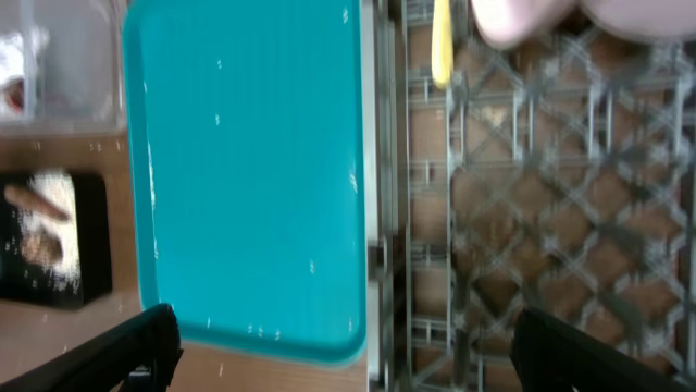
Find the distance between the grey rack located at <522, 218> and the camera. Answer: Around 0.29 metres.
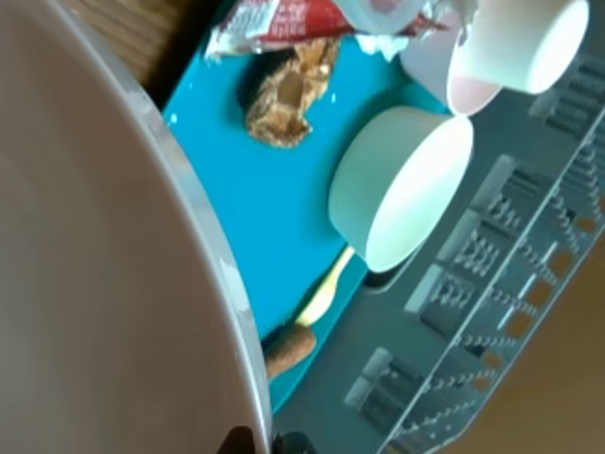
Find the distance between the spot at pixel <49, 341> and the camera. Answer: Around 0.11 metres.
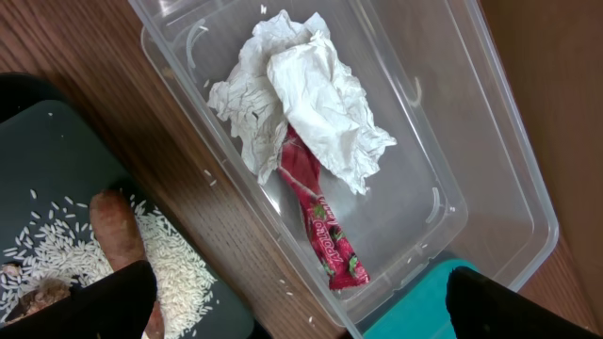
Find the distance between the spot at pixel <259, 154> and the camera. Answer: Around 0.25 metres.
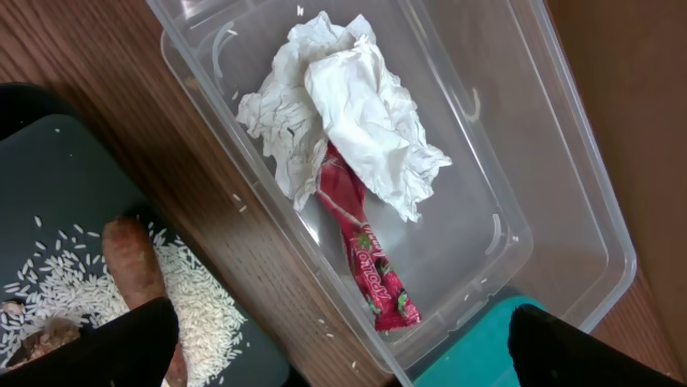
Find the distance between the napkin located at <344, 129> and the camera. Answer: Around 0.23 metres.
